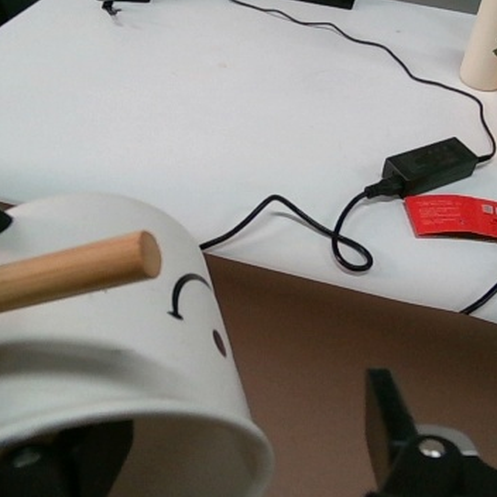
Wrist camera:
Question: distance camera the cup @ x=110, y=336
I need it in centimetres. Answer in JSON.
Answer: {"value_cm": 13.6}

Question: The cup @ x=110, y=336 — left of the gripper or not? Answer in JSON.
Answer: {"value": true}

